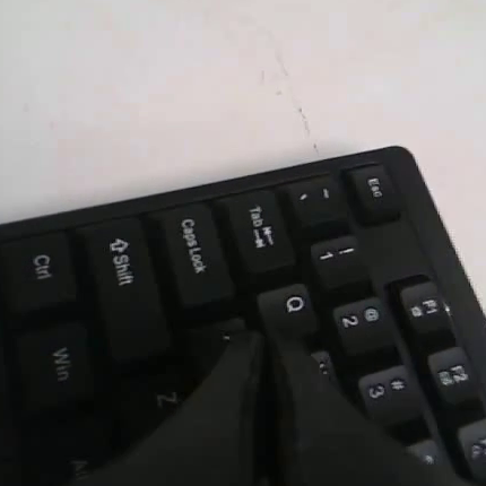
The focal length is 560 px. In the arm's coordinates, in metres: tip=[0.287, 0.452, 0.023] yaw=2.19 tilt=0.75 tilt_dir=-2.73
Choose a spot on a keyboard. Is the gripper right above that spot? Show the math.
Keyboard: pixel (122, 278)
Where the gripper would land: (230, 412)
Offset right in the picture ≈ -0.033 m
Offset up in the picture ≈ 0.030 m
Picture right, in the arm's axes = (cos(yaw), sin(yaw)) = (cos(2.19), sin(2.19)) = (-0.580, 0.814)
Picture up, in the arm's axes = (-sin(yaw), cos(yaw)) = (-0.814, -0.580)
Move = offset right × picture right + offset up × picture up = -0.033 × (-0.580, 0.814) + 0.030 × (-0.814, -0.580) = (-0.005, -0.044) m
Goal = tip + move = (0.287, 0.452) + (-0.005, -0.044) = (0.282, 0.408) m
Distance to move = √((-0.005)² + (-0.044)²) = 0.044 m
Lined up (within 0.02 m)? 0.044 ≥ 0.02, so no
